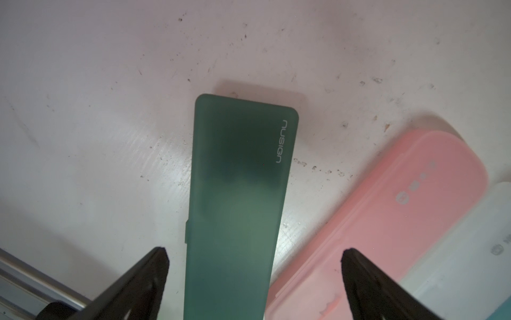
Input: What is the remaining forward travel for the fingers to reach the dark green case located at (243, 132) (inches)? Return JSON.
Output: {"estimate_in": 2}
